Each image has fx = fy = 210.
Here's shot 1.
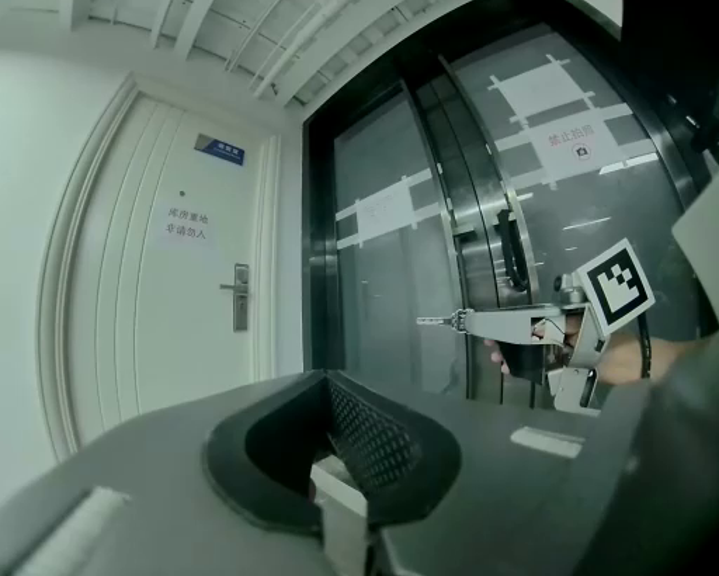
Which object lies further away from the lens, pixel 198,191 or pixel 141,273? Pixel 198,191.
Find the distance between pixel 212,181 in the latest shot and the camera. 85.1cm.
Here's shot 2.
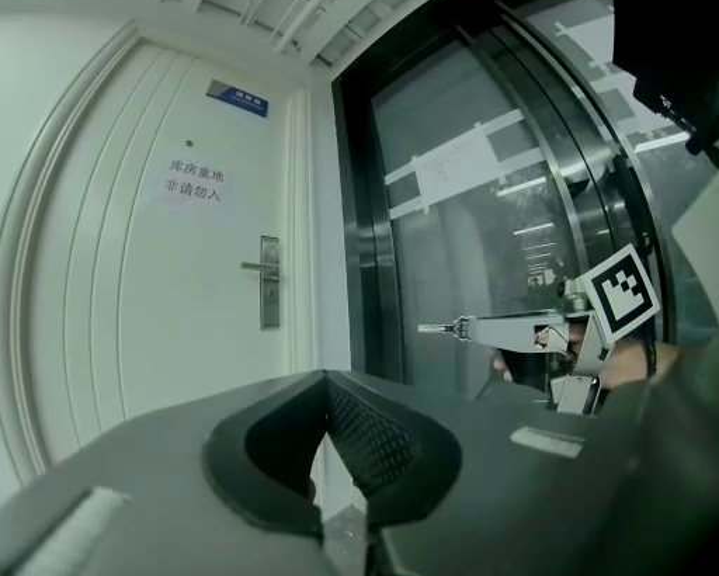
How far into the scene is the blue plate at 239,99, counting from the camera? 62.9cm.
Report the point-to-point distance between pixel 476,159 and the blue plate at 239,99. 103.1cm.
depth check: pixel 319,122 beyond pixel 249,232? Yes.
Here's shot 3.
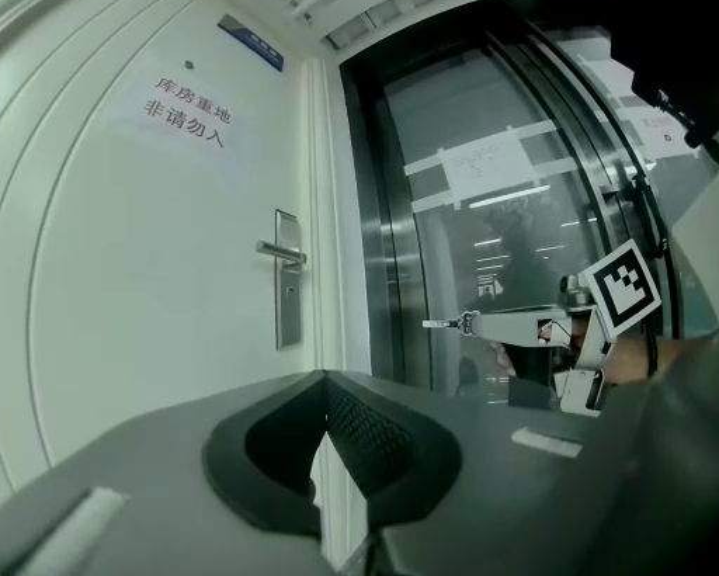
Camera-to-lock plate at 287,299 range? 46.9cm.
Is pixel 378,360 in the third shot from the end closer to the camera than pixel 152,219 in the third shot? No.
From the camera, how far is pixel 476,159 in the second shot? 67.7cm.
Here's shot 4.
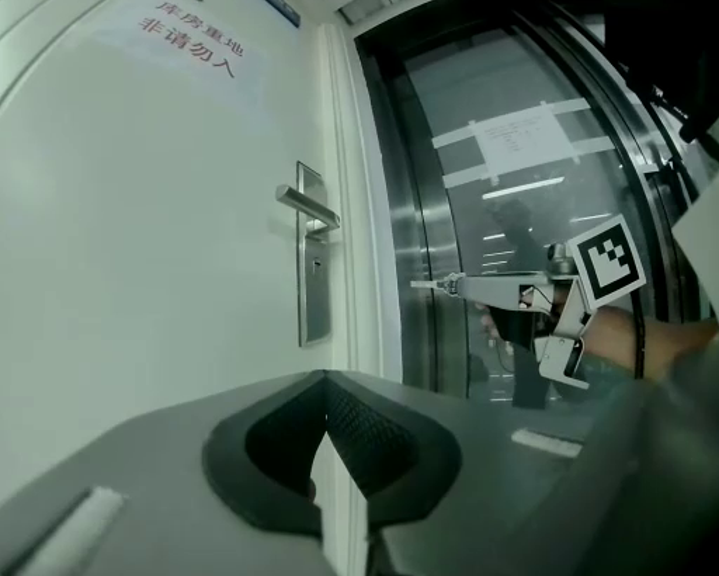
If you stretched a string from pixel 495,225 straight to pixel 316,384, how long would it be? 75.6cm.
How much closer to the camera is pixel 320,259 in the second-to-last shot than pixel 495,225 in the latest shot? 8.7cm.
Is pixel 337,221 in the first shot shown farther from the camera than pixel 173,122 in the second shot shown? Yes.
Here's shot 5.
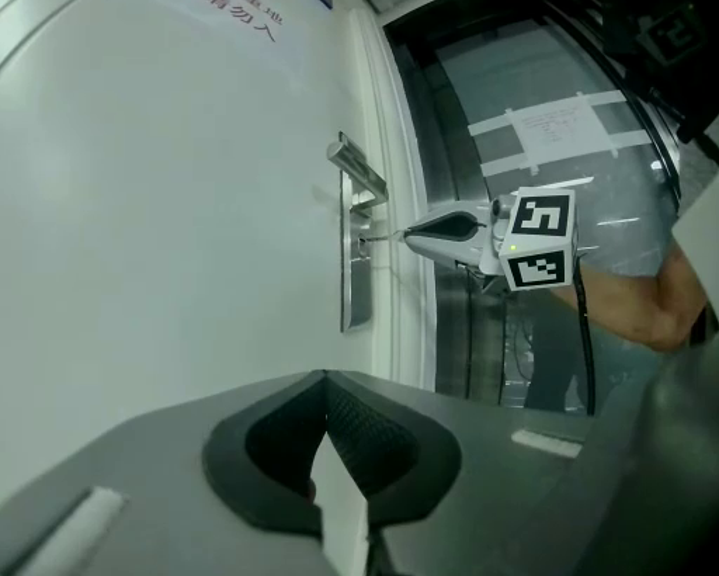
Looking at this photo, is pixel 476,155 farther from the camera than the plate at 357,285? Yes.
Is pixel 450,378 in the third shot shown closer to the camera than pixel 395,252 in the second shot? Yes.
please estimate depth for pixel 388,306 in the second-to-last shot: 56.1cm.
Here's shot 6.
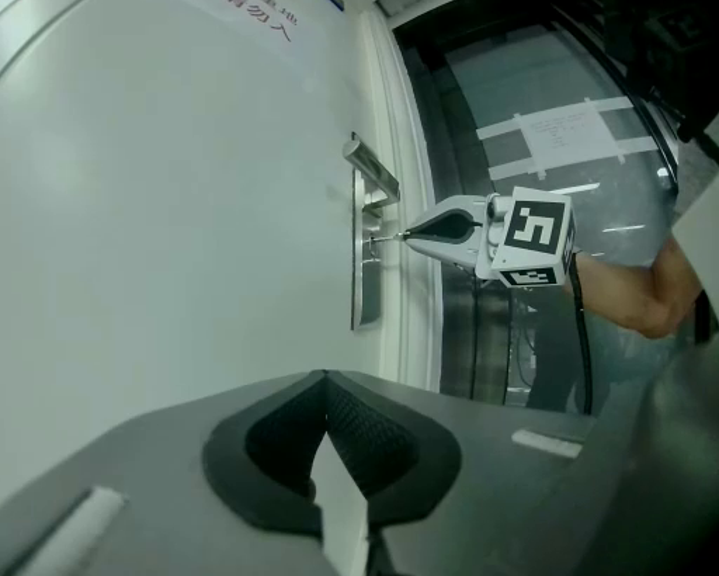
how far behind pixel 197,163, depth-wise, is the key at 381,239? 21.5cm.
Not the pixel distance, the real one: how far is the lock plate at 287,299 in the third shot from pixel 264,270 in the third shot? 8.6cm.
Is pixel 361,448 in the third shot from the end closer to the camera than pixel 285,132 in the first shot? Yes.
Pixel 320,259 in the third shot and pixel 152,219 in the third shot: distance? 39.1cm.
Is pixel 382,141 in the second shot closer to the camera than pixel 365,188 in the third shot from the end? No.
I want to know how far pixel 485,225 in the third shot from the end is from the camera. 65.2cm.
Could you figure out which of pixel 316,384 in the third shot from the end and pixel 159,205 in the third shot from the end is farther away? Pixel 159,205 in the third shot from the end.
